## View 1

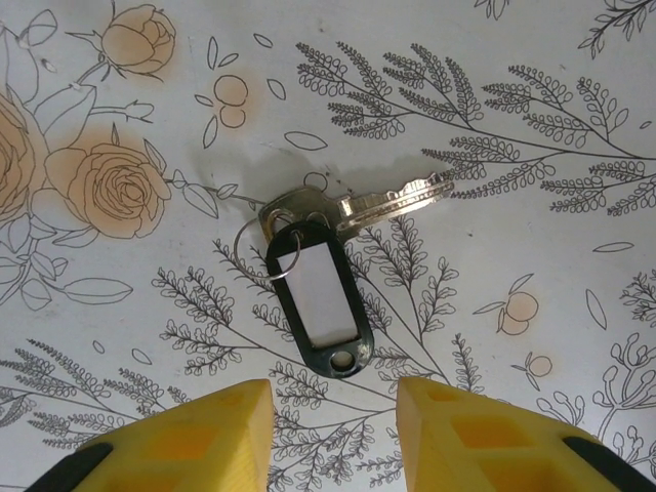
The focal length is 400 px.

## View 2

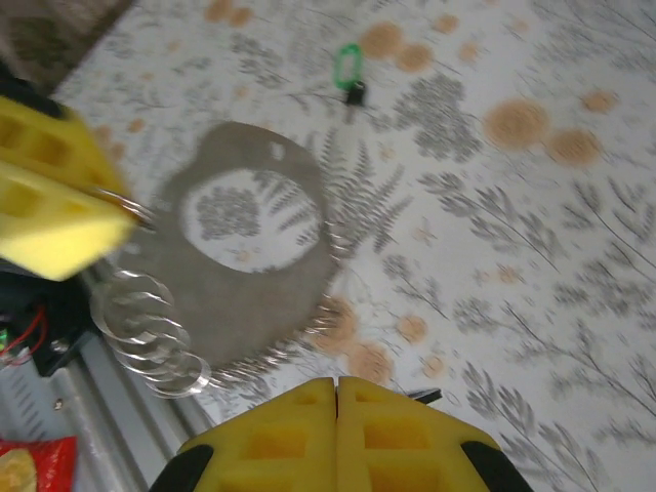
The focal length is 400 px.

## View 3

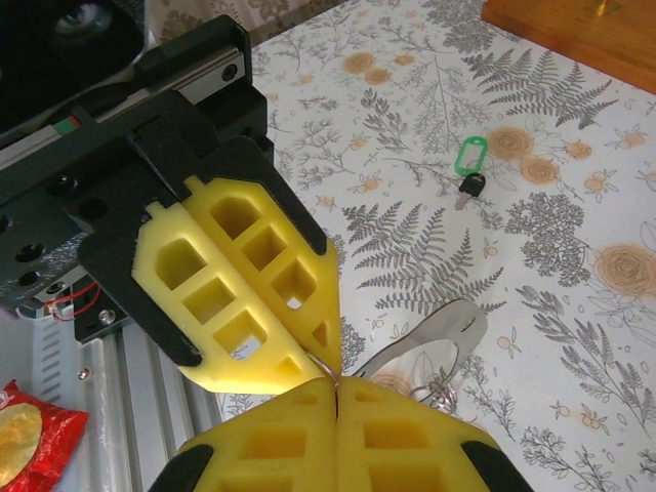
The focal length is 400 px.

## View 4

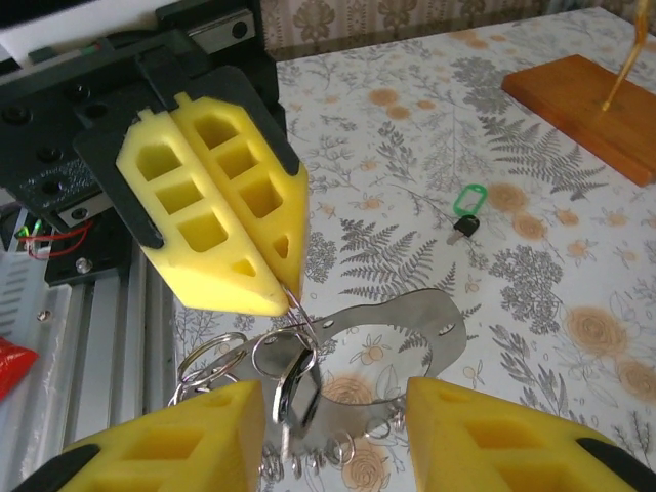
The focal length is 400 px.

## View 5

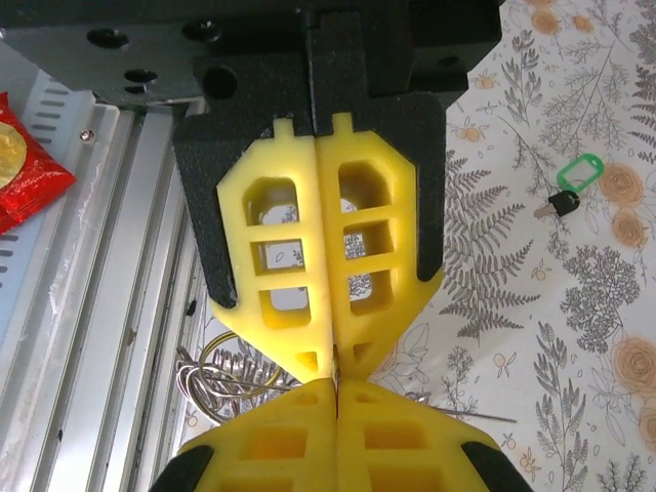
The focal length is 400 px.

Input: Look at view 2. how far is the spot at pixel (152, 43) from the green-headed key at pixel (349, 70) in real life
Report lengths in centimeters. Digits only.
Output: 27.7
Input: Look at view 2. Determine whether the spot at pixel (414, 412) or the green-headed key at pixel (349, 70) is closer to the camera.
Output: spot at pixel (414, 412)
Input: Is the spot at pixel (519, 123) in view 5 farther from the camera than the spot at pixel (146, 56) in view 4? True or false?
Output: true
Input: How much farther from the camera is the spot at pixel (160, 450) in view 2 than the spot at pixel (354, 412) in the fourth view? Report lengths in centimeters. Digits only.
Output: 4.0
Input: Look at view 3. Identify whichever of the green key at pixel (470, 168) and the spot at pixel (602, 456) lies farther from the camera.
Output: green key at pixel (470, 168)
